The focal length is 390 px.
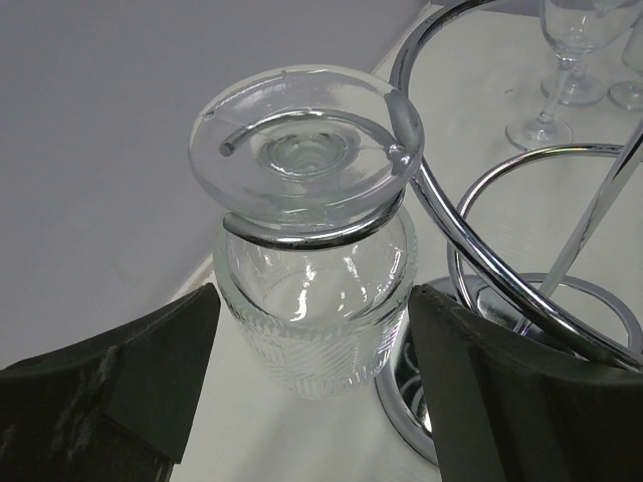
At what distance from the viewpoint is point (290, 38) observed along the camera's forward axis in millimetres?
376

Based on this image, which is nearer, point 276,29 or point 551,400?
point 551,400

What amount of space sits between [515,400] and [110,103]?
0.270 metres

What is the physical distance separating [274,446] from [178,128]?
0.798 ft

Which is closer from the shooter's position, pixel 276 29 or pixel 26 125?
pixel 26 125

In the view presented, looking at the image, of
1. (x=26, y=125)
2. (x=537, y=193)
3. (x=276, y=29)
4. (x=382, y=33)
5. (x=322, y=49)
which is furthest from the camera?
(x=382, y=33)

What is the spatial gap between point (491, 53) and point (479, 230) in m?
0.321

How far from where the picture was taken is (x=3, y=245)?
8.66 inches

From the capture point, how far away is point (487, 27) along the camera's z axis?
58.6cm

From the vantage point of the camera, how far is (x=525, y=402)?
0.214 ft

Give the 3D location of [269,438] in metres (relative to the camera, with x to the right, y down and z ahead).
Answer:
(-0.038, 0.135, 0.275)

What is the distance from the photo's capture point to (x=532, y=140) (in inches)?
16.81

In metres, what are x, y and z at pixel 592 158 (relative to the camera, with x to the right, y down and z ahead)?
(0.278, -0.091, 0.404)

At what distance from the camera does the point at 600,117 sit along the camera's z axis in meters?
0.440

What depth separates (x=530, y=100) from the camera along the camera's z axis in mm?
471

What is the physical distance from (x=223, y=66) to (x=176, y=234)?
0.145 m

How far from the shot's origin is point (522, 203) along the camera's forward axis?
0.377 metres

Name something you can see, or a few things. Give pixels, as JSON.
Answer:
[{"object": "clear wine glass", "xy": [313, 301]}]
